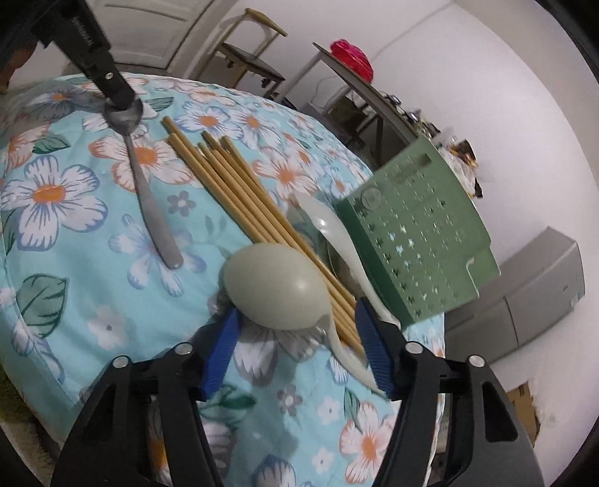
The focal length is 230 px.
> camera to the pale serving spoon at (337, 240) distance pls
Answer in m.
0.209 meters from the camera.
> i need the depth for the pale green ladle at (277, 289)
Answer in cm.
Close to 12.0 centimeters.
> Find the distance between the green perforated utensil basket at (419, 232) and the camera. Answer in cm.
Estimated at 22.0 centimeters.
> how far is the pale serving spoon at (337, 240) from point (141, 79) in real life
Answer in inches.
Approximately 11.4 inches.
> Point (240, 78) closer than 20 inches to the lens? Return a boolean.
False
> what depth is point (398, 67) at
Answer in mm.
1681 millimeters or so.
